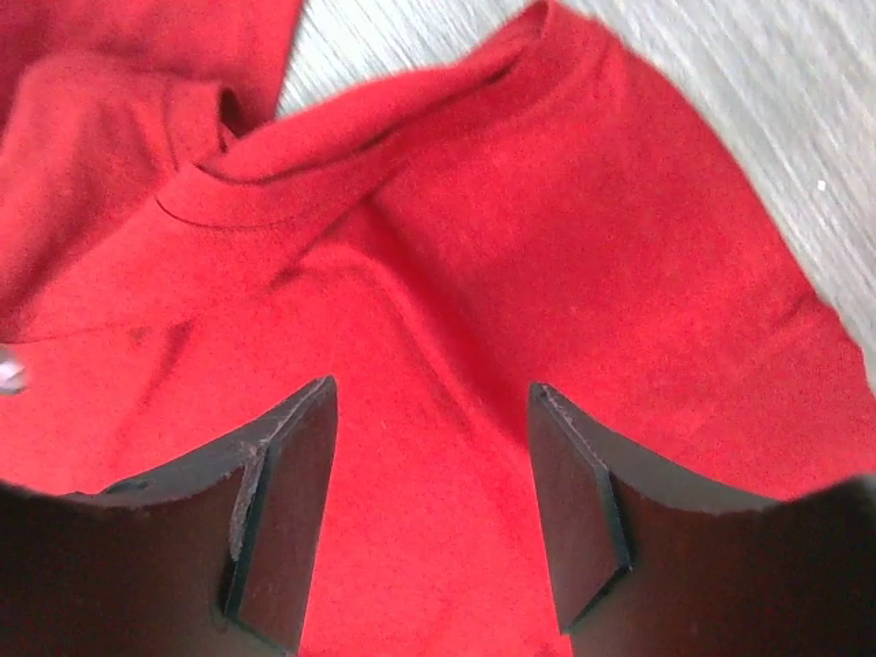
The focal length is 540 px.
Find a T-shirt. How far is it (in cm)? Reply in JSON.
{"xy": [503, 219], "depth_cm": 22.6}
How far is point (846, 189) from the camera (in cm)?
20.6
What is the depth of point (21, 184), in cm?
19.6
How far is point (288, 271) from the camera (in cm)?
24.7
